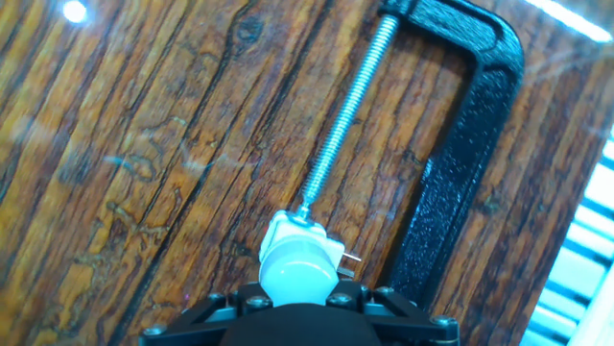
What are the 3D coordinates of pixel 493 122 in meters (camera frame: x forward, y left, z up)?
(0.356, -0.150, 0.038)

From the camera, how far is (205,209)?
355 millimetres

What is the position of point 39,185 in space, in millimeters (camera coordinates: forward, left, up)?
(343, 213, -13)

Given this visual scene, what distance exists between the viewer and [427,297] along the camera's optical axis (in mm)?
359

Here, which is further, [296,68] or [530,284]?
[530,284]

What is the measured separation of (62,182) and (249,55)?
0.587ft

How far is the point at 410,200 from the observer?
0.367m

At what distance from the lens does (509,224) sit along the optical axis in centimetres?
37.4

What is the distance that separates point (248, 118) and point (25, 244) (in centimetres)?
20.3

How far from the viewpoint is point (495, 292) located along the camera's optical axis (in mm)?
376

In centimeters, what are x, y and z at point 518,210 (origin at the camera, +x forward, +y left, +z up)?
(37.4, -17.9, -3.6)

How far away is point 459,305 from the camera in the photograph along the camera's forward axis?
1.228ft

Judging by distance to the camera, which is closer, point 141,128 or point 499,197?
point 141,128

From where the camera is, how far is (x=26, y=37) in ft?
1.102

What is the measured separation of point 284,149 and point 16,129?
0.685ft

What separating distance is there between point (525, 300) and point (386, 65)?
0.236 m

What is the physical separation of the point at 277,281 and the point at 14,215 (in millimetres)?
250

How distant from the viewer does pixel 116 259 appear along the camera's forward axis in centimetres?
35.1

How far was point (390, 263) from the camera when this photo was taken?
1.178ft

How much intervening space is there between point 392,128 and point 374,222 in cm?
8.1
